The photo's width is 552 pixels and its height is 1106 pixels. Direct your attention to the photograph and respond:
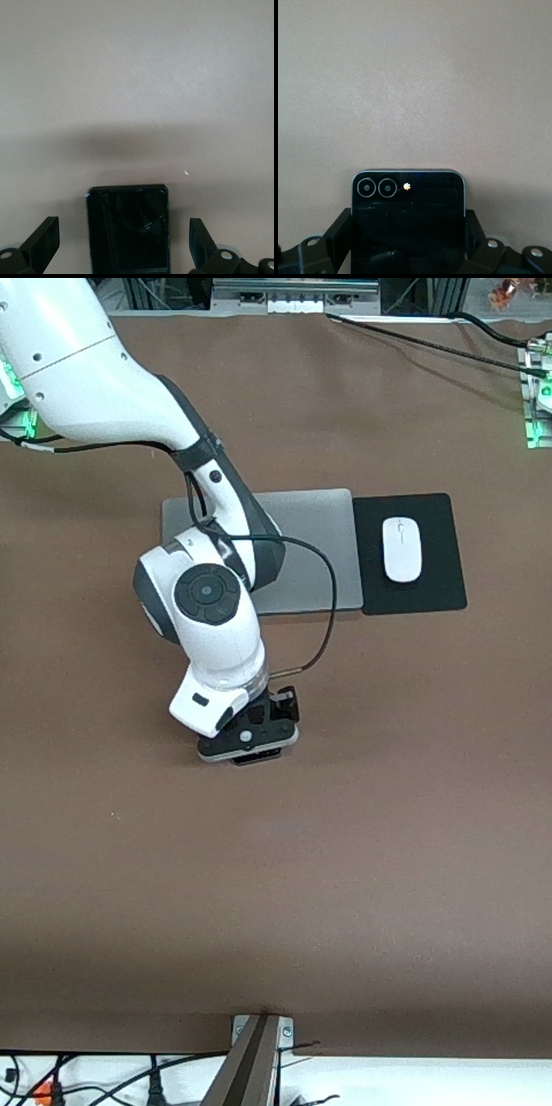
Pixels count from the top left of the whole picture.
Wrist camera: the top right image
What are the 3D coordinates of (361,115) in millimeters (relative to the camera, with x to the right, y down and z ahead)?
(-40, -16, 165)

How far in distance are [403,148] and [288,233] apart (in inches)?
4.12

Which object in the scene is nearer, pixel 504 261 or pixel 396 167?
pixel 504 261

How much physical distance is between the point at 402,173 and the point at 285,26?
0.148 meters

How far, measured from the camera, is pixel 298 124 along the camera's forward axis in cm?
17.0

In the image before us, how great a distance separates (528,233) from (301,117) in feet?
0.605

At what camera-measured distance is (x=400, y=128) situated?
162 millimetres

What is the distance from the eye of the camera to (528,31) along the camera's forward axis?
0.158 m

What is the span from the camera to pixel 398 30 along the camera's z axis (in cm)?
16.8

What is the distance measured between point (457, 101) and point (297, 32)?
0.446ft

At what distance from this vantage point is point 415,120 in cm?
16.1

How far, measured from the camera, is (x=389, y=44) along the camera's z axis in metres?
0.167

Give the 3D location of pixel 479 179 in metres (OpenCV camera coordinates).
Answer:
(0.045, 0.030, 0.153)

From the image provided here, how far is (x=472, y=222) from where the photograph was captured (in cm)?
13.0

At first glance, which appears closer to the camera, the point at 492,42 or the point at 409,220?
the point at 409,220

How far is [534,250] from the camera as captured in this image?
0.098 meters

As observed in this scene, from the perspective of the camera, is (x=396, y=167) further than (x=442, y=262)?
Yes
